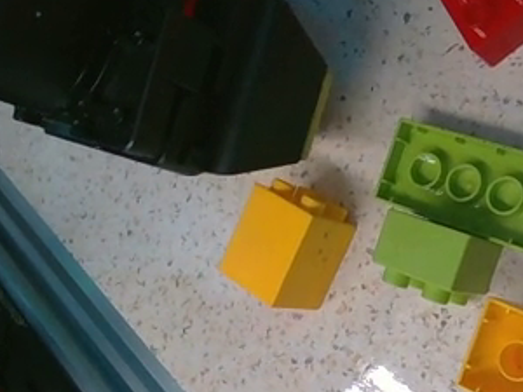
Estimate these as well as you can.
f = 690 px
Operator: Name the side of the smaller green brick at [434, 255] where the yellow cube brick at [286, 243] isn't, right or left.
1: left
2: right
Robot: 2
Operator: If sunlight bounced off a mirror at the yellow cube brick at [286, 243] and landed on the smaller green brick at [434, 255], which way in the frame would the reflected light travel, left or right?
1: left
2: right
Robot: 2
